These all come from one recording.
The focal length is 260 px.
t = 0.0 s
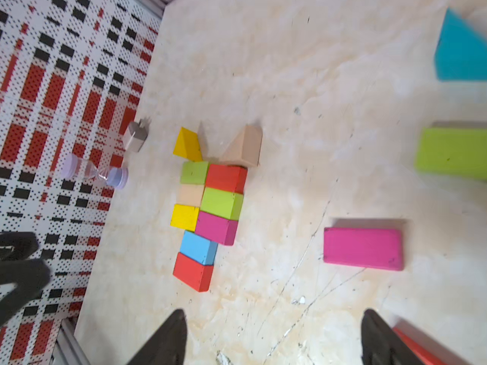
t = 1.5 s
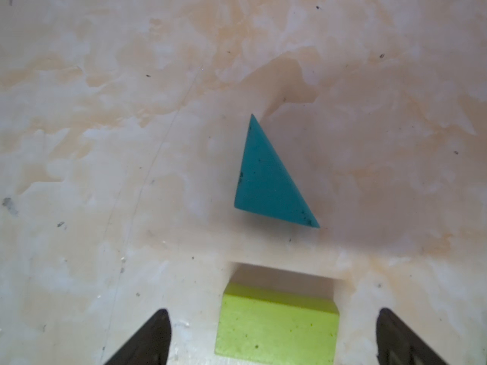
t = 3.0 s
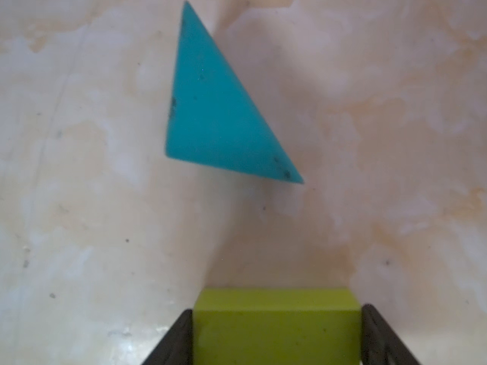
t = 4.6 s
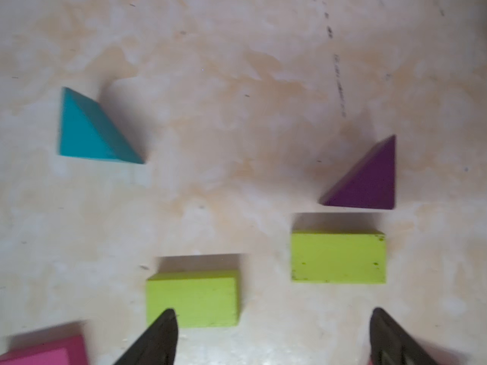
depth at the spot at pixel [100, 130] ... 173 mm.
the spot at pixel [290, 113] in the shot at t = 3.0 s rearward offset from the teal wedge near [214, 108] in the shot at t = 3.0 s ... 27 mm.
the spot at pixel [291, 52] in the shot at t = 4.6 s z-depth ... 183 mm.
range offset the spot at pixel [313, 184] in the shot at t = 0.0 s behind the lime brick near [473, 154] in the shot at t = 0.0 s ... 97 mm.
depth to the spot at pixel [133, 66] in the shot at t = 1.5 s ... 154 mm.
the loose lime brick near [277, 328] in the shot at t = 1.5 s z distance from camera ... 127 mm.
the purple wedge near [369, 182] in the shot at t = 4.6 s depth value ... 143 mm.
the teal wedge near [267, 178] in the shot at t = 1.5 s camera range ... 115 mm.
